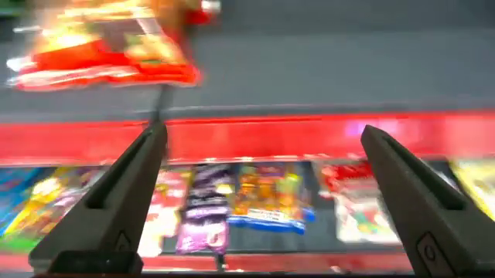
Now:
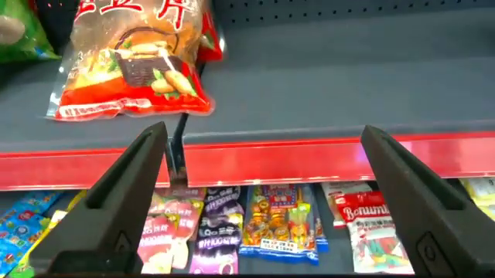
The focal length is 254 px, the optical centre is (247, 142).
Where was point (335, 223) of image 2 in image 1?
[320, 192]
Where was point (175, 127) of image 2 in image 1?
[156, 98]
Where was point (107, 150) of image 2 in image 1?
[84, 125]
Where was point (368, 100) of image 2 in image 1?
[366, 72]
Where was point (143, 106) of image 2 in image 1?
[119, 75]
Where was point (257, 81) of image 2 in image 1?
[246, 48]
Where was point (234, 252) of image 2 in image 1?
[222, 221]
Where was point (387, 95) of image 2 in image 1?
[386, 67]
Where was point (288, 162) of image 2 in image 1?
[279, 139]
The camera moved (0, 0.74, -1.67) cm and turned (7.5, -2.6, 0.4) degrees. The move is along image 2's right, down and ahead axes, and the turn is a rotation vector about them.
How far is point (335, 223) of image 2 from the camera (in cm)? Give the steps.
Match in image 1: (320, 192)
Lens distortion: small
With the camera's turn undone = (320, 192) rotated by (-7.5, 2.6, -0.4) degrees = (336, 228)
Disparity in y = 228 - 223 = 5 px, too small to triangulate
Depth by eye ≈ 57.6 cm
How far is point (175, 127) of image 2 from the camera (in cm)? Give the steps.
Match in image 1: (156, 98)
Lens distortion: small
With the camera's turn undone = (156, 98) rotated by (-7.5, 2.6, -0.4) degrees = (170, 133)
Disparity in y = 133 - 127 = 6 px, too small to triangulate
Depth by eye ≈ 25.0 cm
